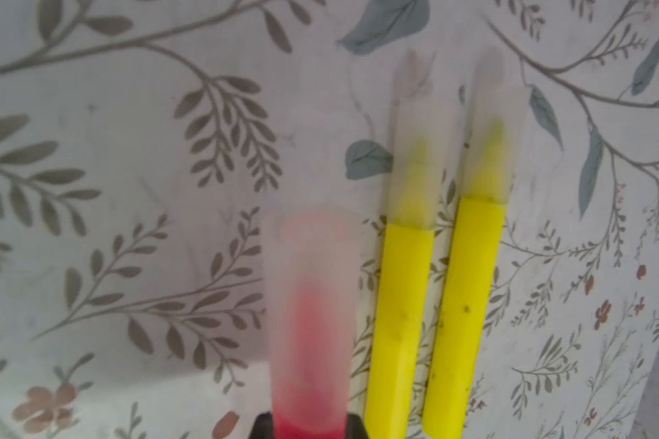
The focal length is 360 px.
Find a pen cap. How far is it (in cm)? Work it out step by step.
Position in the image: (425, 114)
Edge pixels: (415, 227), (427, 95)
Size in the image = √((427 - 415)² + (227 - 95)²) = 133 px
Actual size ≈ 4.0 cm
Depth = focal length · actual size / size in the image = 360 · 4.0 / 133 = 10.8 cm
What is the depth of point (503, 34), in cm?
12.2
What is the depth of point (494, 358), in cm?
17.0
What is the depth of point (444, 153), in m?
0.12
